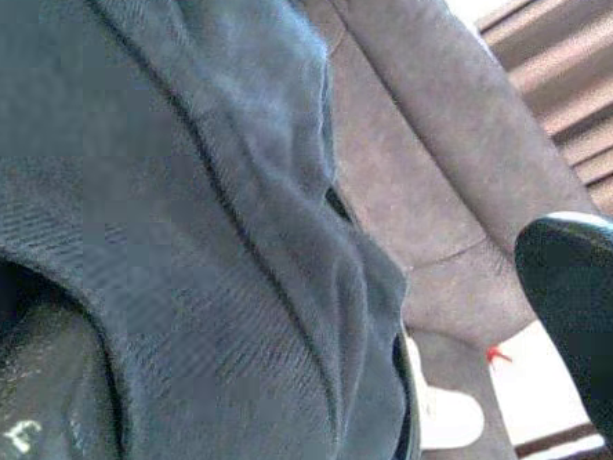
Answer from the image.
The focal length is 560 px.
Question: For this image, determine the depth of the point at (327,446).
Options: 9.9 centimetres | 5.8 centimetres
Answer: 9.9 centimetres

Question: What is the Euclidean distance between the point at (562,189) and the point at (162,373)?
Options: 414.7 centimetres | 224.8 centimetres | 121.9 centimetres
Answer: 121.9 centimetres

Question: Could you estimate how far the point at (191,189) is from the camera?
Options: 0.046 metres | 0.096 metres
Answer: 0.096 metres

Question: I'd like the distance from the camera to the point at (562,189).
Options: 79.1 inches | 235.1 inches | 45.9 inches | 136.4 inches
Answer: 45.9 inches

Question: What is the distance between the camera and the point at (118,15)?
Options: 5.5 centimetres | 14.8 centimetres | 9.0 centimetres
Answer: 9.0 centimetres

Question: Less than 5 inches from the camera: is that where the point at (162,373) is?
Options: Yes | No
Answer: Yes

